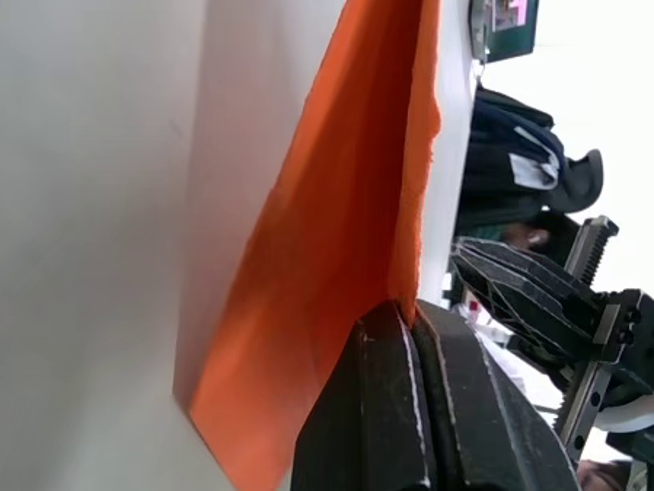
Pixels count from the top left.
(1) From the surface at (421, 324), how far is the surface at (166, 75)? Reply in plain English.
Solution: The 3D distance between the surface at (421, 324) and the surface at (166, 75) comes to 5.5 cm.
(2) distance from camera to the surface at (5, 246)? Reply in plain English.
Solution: The camera sees the surface at (5, 246) at a depth of 7.0 cm.
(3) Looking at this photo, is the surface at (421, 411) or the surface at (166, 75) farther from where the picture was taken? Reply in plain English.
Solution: Of the surface at (421, 411) and the surface at (166, 75), the one sitting further away is the surface at (166, 75).
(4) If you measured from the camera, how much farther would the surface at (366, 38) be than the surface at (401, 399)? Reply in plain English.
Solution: The depth gap between the surface at (401, 399) and the farther surface at (366, 38) is 2.9 cm.
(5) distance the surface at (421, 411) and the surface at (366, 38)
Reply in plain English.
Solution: The straight-line distance between the surface at (421, 411) and the surface at (366, 38) is 6.0 cm.
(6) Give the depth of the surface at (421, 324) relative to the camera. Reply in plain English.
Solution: The camera's distance to the surface at (421, 324) comes out to 7.9 cm.
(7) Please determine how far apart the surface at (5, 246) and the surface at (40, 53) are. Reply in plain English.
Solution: The Euclidean distance from the surface at (5, 246) to the surface at (40, 53) measures 2.4 cm.
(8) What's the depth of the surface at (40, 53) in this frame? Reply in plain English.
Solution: The distance from the camera to the surface at (40, 53) is 7.1 cm.
